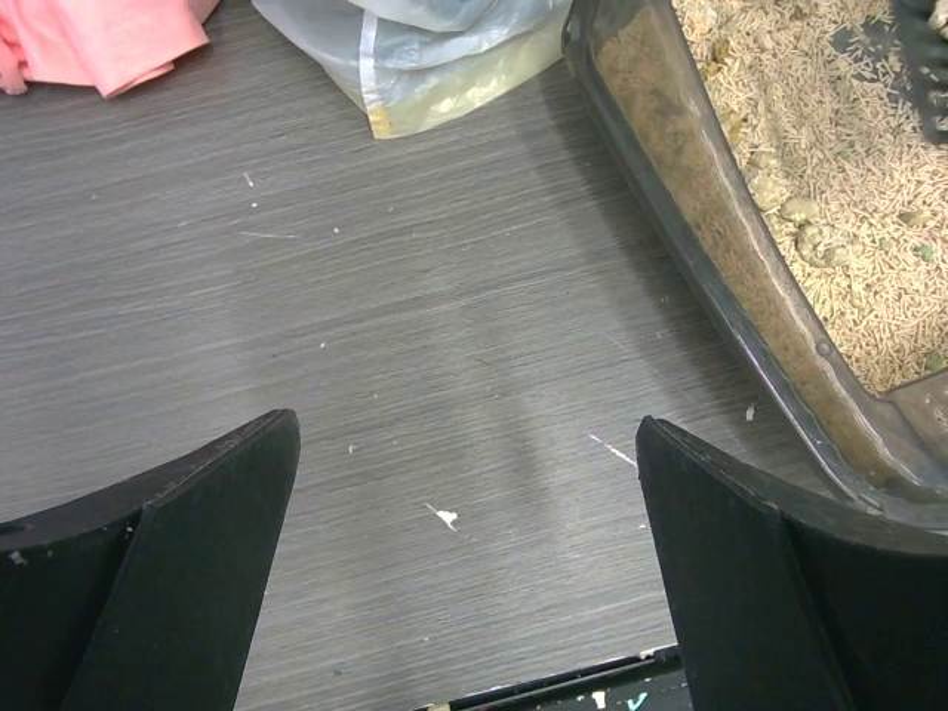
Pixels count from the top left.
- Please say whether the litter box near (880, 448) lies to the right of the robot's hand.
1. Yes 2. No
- 1
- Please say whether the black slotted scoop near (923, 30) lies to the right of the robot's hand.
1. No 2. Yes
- 2
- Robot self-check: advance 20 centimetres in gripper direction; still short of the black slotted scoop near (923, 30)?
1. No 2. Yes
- 2
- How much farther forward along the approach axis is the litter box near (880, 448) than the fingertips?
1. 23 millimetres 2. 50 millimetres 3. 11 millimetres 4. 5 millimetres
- 2
